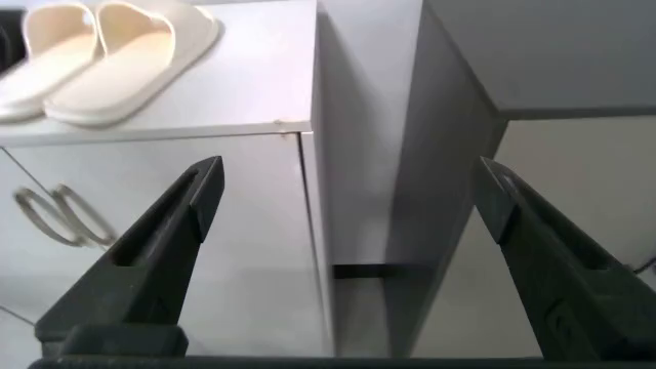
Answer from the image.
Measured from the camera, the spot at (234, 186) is 12.4 inches away.
